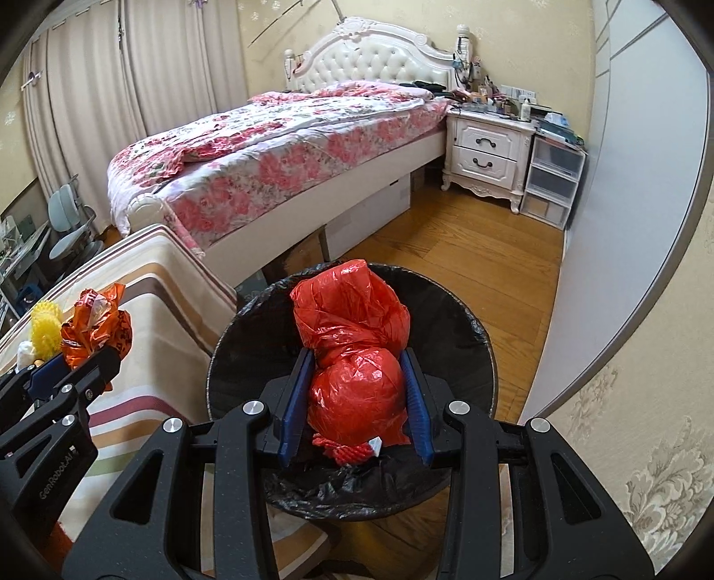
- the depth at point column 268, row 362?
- 12.1 inches
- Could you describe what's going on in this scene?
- A black gripper is holding a red plastic bundle above a bin with a black liner. Behind it is a bedroom with a wooden floor, a bed with floral covers and pale curtains. A striped cloth with a few small items on it is on the left.
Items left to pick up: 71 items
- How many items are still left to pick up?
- 71 items
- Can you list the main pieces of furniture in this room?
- Bed, nightstand, chair, desk, clear-fronted drawer unit
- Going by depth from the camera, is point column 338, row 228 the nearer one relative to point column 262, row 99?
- yes
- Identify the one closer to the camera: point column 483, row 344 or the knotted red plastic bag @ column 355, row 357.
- the knotted red plastic bag @ column 355, row 357
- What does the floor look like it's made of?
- It looks like it's made of wooden planks.
